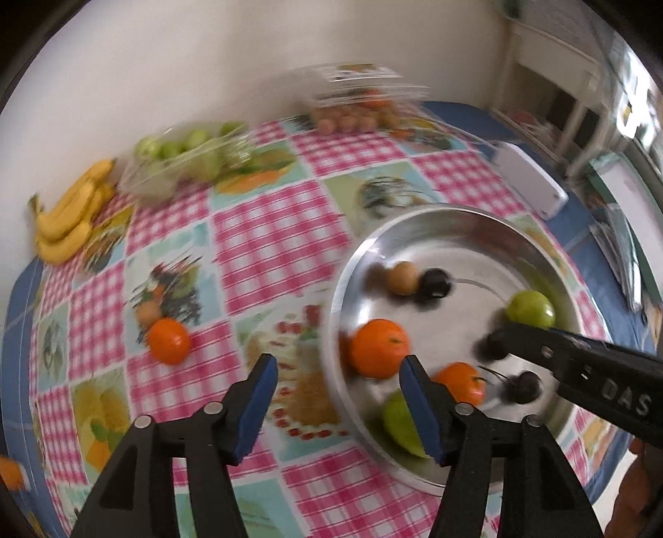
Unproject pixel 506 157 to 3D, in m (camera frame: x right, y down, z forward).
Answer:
(0.239, -0.188, 0.260)

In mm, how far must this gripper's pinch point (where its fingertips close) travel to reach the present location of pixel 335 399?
29

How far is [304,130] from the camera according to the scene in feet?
1.071

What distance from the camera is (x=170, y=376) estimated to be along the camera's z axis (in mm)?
173

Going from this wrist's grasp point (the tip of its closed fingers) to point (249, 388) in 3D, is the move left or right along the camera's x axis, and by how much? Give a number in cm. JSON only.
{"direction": "left", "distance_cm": 3.2}

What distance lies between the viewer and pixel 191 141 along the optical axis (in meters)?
0.270

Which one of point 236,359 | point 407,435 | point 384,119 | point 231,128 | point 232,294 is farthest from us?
point 384,119

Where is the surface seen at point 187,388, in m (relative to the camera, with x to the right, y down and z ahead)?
(-0.120, 0.078, 0.169)

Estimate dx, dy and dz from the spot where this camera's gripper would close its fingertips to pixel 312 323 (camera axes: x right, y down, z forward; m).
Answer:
(-0.018, -0.010, 0.063)

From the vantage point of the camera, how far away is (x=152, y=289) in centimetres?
20.8

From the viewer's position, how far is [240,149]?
247mm

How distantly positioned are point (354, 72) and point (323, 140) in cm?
11.7

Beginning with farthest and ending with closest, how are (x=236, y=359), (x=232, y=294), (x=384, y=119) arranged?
(x=384, y=119)
(x=232, y=294)
(x=236, y=359)

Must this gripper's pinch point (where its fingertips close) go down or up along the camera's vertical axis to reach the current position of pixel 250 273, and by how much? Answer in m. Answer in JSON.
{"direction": "up", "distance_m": 0.050}

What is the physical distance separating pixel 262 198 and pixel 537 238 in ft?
1.064

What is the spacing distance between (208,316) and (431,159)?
0.315m

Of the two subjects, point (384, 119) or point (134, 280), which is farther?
point (384, 119)

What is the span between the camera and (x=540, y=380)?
0.145 m

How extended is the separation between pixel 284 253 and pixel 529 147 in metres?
0.520

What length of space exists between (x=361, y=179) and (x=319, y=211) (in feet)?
0.217

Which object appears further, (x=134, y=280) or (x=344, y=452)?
(x=134, y=280)

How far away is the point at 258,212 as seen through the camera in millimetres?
244

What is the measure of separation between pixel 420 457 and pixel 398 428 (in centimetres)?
3.3

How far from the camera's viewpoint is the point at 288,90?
31.4 cm

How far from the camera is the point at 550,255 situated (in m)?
0.221

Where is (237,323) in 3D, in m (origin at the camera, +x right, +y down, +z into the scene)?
(-0.079, 0.025, 0.194)

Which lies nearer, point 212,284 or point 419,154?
point 212,284
